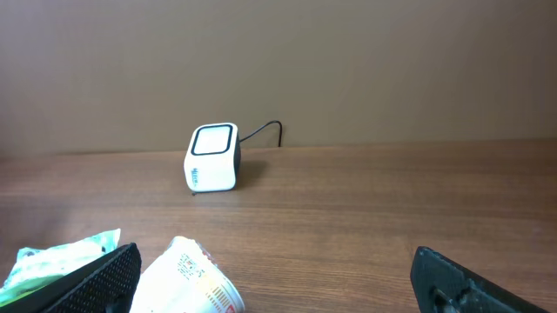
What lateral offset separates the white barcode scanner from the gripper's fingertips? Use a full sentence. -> In the left-right direction, the white barcode scanner is displaced from the claw by 0.112 m to the left.
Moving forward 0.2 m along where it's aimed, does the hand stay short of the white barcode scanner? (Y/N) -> Y
